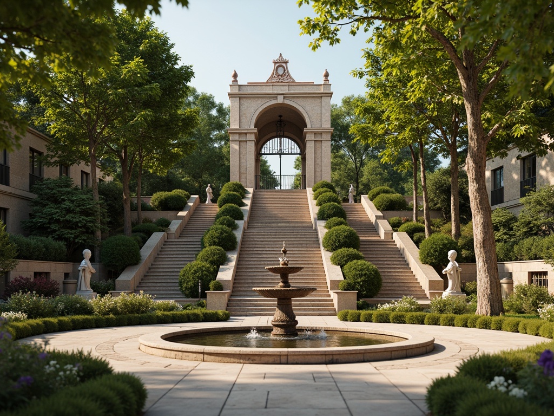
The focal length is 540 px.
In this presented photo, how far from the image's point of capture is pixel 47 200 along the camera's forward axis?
27.1m

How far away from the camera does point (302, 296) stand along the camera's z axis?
1442 centimetres

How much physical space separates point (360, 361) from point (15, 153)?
903 inches

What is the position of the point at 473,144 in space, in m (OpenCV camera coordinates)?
(5.83, -1.89, 16.15)

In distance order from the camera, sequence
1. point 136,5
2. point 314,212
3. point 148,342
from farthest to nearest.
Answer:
point 314,212 > point 148,342 > point 136,5

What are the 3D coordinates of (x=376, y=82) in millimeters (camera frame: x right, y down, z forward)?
(4824, -6114, 26416)

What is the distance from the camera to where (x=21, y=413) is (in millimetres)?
4835

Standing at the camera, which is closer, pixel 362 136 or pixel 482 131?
pixel 482 131

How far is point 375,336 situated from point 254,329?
331cm

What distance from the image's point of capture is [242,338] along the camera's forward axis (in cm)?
1373

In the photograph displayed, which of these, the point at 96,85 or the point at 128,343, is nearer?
the point at 128,343

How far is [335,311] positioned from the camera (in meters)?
20.5

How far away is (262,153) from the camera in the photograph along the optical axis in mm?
49185

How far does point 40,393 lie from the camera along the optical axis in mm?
5827

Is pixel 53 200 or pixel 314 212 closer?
pixel 53 200

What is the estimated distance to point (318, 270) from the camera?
80.3 feet

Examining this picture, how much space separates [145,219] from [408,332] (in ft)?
77.9

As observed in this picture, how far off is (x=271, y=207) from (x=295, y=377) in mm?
26526

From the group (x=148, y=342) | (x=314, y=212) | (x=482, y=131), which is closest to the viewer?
(x=148, y=342)

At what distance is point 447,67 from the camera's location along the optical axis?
65.2 ft

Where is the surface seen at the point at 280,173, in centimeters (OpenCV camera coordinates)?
(29, -291, 4531)

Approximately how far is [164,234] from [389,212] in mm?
15568

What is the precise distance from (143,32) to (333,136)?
3019 cm
